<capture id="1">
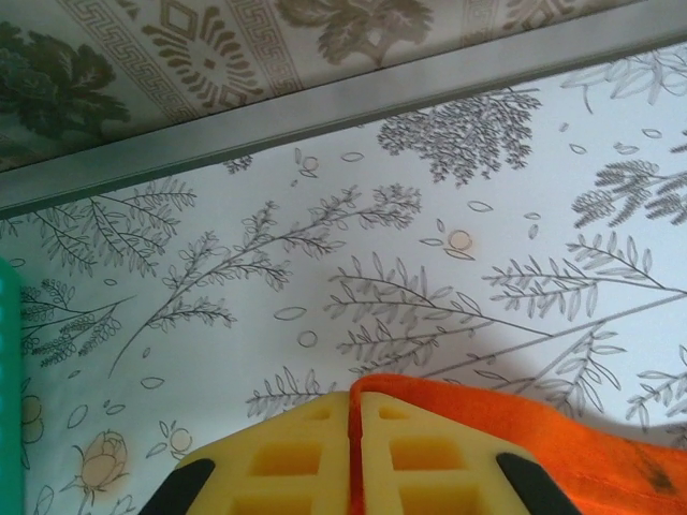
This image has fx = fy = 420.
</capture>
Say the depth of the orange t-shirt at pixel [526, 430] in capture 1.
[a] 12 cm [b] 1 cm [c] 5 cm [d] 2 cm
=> a
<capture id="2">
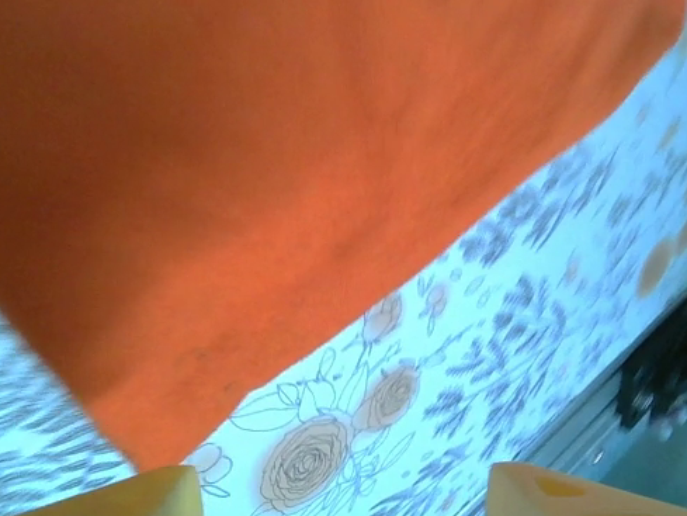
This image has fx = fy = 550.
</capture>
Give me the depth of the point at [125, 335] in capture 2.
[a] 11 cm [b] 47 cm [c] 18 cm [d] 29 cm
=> a
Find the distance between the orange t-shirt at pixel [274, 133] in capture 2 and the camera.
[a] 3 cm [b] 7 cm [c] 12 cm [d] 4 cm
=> c
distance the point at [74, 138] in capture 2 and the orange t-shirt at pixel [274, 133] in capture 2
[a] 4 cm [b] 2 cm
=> a
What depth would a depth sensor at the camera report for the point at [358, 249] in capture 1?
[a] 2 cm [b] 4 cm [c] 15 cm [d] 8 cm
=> c
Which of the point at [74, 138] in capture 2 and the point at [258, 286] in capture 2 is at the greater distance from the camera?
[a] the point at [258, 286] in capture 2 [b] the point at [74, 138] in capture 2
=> a
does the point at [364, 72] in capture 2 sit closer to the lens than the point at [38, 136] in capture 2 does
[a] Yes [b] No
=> b
